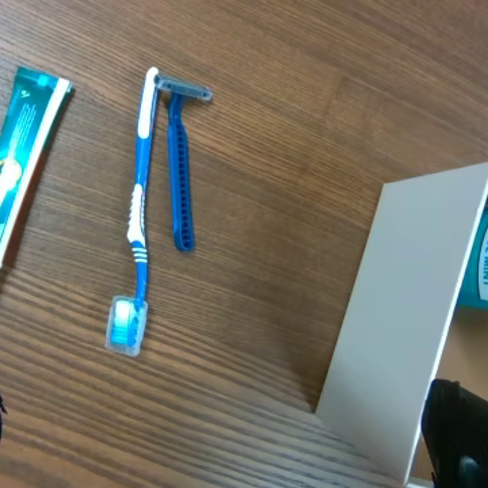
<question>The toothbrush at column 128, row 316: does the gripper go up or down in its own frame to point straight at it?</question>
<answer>Down.</answer>
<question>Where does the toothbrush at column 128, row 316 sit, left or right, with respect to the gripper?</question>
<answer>Left.</answer>
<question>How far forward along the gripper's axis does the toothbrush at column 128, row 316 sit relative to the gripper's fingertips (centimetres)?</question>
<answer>16.2 cm.</answer>
